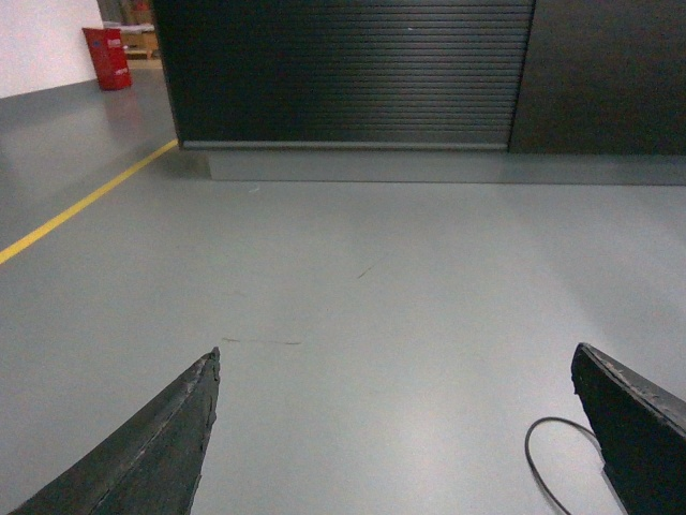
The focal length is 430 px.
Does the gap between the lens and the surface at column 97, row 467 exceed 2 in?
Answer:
Yes.
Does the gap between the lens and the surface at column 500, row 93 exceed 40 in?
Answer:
Yes.
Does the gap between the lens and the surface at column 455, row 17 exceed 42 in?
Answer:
Yes.
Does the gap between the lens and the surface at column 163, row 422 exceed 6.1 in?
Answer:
No.
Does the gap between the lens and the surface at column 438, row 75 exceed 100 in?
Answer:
No.
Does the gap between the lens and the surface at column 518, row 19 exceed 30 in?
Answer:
Yes.
